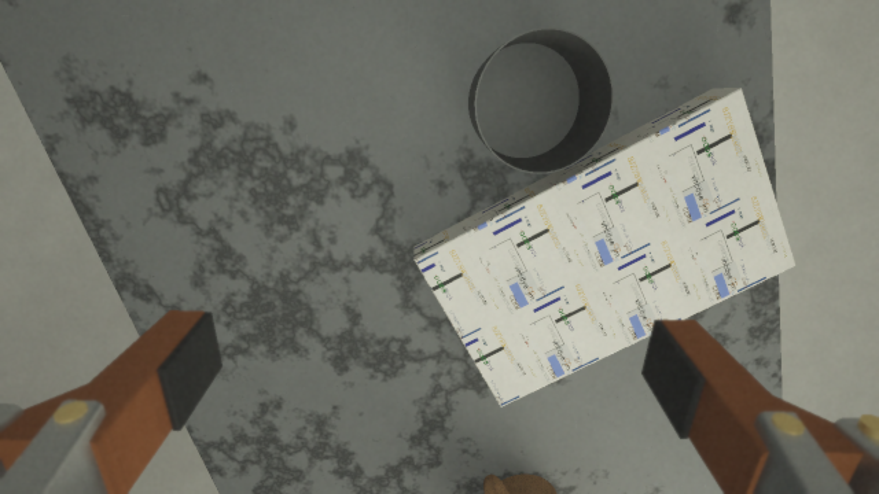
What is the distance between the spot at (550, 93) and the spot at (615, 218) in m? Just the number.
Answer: 0.101
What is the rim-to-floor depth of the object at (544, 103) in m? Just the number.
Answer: 0.054
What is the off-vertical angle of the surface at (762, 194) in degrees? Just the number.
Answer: 90
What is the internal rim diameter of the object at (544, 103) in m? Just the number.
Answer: 0.083
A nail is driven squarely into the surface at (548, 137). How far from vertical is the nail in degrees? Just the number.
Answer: 1
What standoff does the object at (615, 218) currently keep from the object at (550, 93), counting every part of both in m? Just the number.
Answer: 0.015
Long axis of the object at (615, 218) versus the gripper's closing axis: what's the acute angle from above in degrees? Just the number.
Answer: 29
